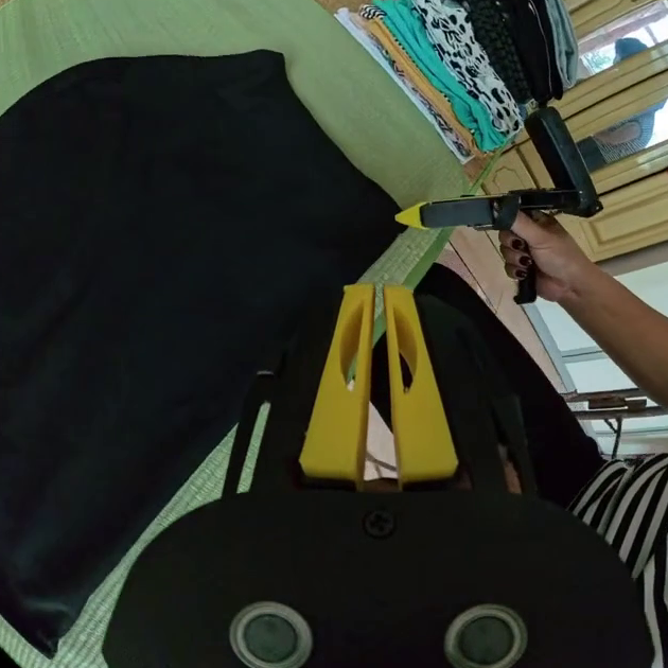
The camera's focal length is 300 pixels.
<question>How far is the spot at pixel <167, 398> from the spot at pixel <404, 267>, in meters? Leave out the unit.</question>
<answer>0.287</answer>
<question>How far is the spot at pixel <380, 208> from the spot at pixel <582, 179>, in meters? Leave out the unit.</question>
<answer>0.234</answer>
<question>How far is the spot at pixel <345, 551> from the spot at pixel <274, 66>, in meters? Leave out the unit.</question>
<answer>0.448</answer>
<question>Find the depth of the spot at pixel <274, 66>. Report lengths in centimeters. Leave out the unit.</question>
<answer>28.2</answer>
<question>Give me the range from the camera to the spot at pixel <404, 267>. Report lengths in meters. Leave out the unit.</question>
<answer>0.350</answer>
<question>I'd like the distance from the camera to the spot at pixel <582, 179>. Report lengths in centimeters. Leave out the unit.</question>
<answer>19.0</answer>
